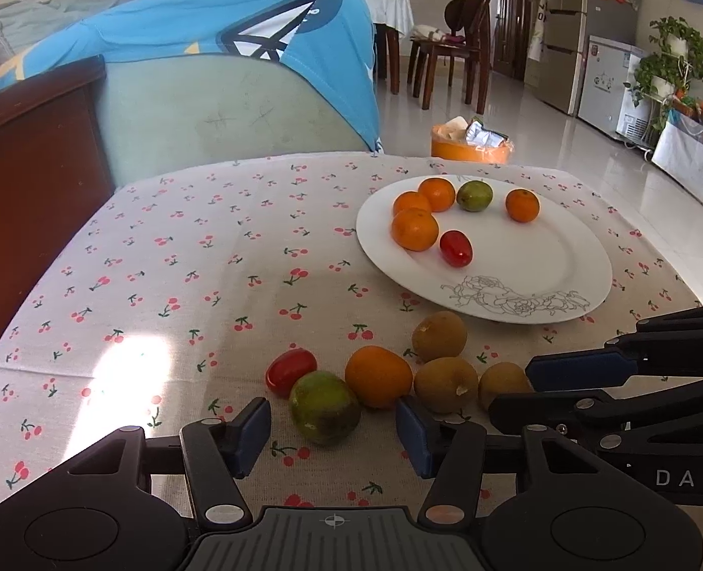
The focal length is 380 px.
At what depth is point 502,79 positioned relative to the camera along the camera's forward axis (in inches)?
142.30

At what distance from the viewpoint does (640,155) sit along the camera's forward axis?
1931 mm

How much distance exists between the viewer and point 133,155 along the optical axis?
1.242 ft

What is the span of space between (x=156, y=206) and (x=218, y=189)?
67mm

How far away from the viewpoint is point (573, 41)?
211.4cm

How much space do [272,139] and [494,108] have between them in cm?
241.3

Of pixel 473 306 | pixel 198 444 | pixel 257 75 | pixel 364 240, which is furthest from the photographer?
pixel 257 75

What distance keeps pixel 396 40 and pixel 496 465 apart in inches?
104.15

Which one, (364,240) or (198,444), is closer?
(198,444)

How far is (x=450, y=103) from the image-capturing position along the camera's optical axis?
219.4cm

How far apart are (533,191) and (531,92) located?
12.083 feet

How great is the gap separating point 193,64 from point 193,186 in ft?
0.46

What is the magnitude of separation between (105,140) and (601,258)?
1.737 ft

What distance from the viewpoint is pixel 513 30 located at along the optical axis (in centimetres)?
366.5

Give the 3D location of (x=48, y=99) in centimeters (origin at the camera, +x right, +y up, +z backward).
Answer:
(-27.4, 18.0, -23.0)

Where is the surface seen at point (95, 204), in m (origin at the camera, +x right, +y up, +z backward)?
(-0.287, 0.098, -0.347)

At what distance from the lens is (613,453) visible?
3.17 inches

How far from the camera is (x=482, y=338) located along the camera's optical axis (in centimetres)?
20.9

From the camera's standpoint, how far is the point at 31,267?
24.1 centimetres

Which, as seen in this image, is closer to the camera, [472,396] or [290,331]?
[472,396]

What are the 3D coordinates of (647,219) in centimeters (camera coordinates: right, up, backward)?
(116.5, 28.4, -112.6)

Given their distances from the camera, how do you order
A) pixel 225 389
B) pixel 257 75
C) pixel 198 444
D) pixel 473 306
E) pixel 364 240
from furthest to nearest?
pixel 257 75 → pixel 364 240 → pixel 473 306 → pixel 225 389 → pixel 198 444

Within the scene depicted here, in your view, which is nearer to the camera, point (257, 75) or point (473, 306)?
point (473, 306)
